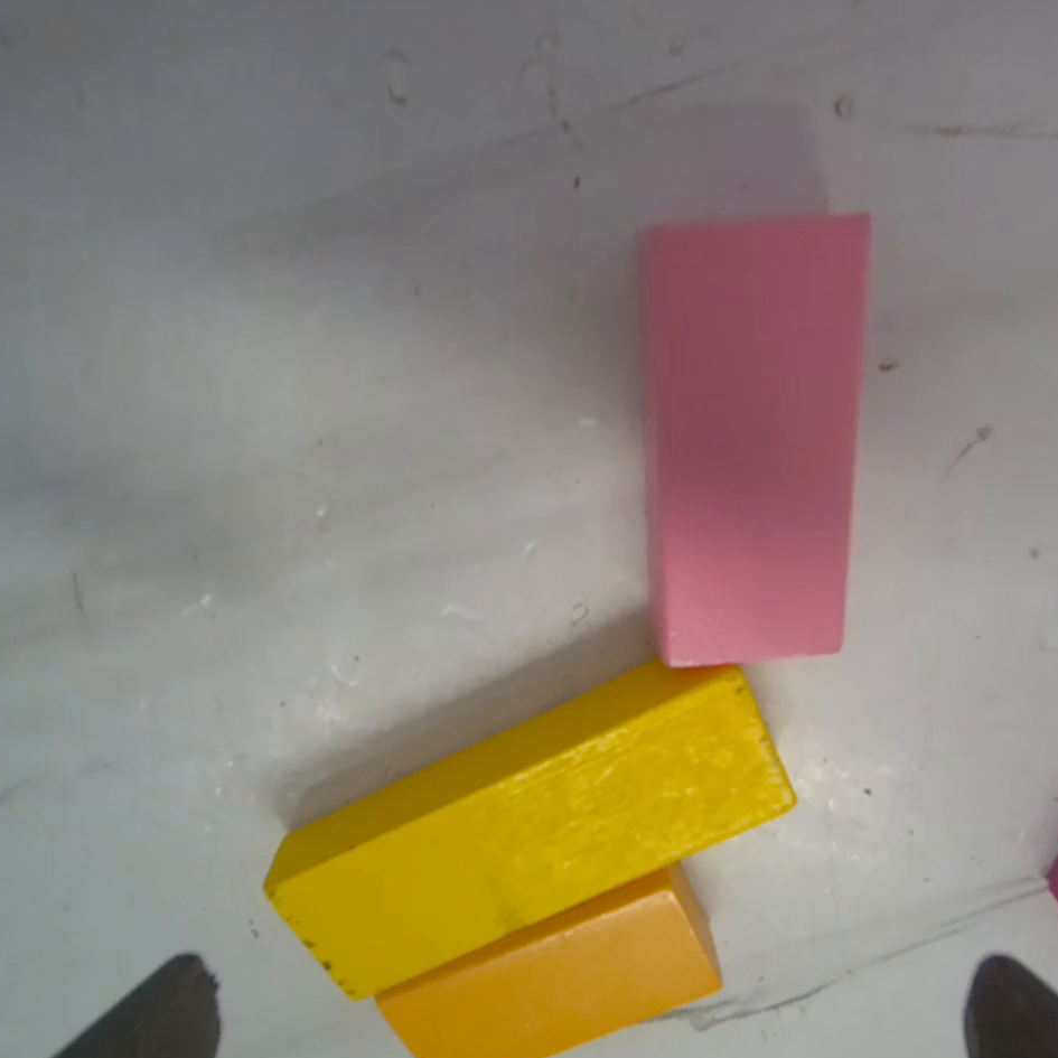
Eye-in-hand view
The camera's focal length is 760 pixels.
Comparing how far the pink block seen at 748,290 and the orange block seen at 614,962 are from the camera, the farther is the orange block.
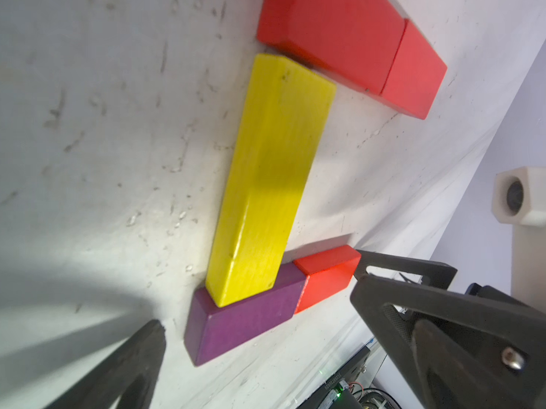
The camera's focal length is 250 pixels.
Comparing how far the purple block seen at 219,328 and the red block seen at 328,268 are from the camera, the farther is the red block.
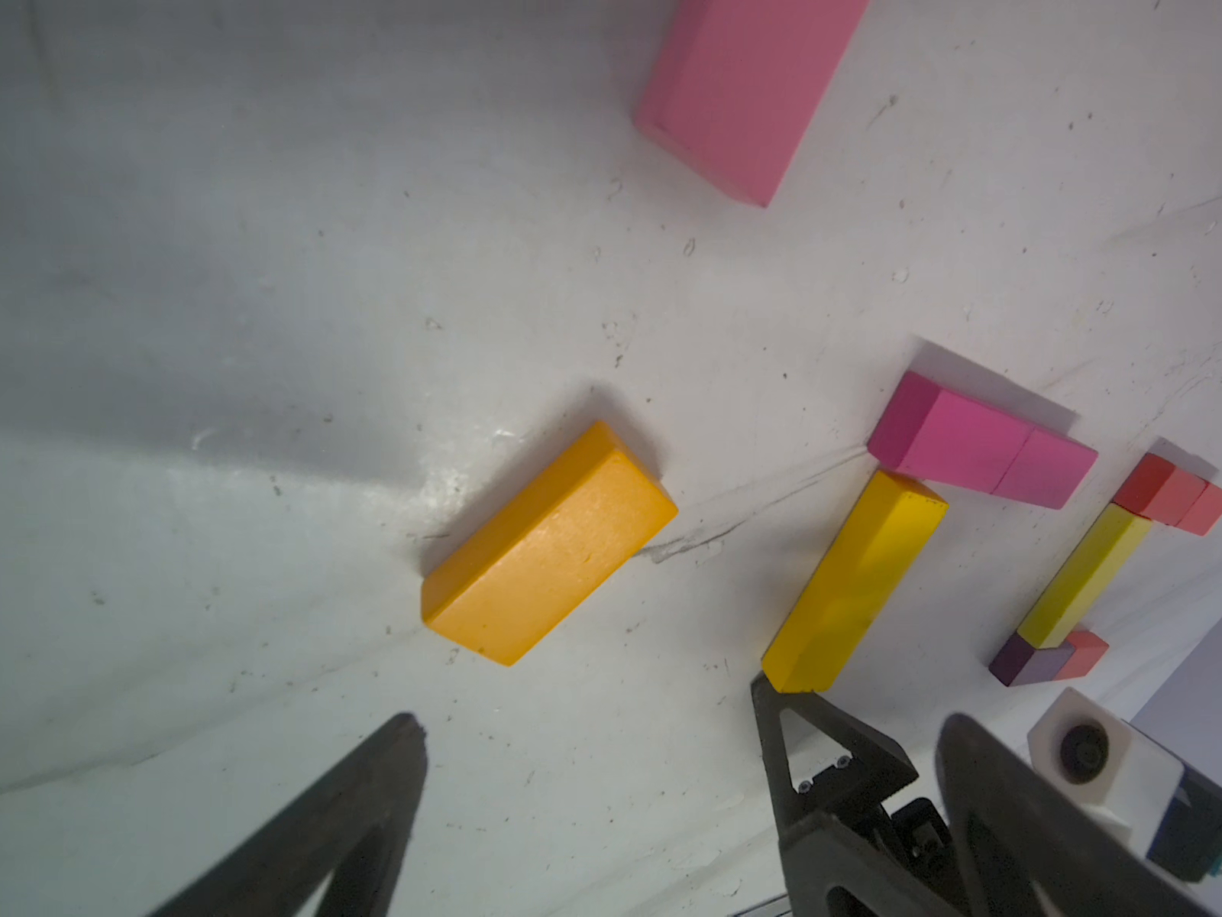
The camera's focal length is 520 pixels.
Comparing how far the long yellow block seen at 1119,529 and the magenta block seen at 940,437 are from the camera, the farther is the long yellow block.
